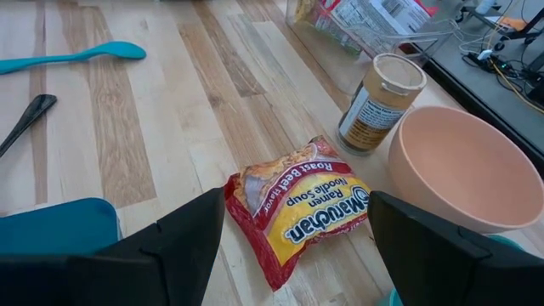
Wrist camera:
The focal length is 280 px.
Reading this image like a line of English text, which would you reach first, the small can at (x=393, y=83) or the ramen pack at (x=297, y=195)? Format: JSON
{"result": "the ramen pack"}
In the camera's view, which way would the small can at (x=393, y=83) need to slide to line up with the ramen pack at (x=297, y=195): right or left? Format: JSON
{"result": "left"}
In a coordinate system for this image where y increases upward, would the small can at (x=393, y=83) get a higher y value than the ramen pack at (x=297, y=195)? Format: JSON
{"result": "yes"}
